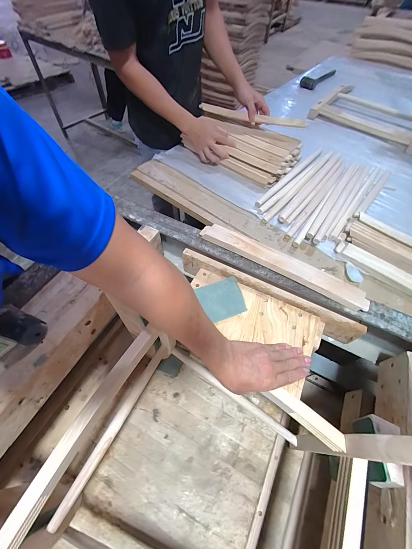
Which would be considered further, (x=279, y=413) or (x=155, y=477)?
(x=279, y=413)

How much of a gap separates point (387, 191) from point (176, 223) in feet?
2.346

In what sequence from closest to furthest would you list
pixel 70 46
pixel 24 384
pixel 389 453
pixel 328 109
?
pixel 389 453, pixel 24 384, pixel 328 109, pixel 70 46

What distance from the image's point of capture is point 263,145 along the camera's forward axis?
84.2cm

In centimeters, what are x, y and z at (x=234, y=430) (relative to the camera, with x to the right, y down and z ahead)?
(8.8, 48.1, 74.3)

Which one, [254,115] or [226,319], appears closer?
[226,319]

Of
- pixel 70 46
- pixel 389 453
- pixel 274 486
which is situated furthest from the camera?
pixel 70 46

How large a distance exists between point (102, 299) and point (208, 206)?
1.386 feet

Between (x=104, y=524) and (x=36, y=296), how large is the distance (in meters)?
0.618

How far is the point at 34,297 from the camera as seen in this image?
497 millimetres

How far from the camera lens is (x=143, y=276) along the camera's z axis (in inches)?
11.05

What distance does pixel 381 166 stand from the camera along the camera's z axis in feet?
2.833

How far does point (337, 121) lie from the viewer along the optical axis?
41.15 inches

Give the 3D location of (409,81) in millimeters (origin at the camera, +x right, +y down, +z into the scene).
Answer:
(1055, -1002, 1254)

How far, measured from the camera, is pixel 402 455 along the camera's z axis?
30.1 centimetres

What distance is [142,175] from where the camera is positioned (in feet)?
2.727

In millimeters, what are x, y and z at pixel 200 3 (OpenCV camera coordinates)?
(-16, -745, 664)

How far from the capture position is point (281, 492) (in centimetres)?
66.5

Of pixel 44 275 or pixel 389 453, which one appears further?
pixel 44 275

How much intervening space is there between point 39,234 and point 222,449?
2.563ft

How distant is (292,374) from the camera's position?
435 mm

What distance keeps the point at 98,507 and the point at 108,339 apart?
1.447ft

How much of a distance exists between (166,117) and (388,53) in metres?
1.538
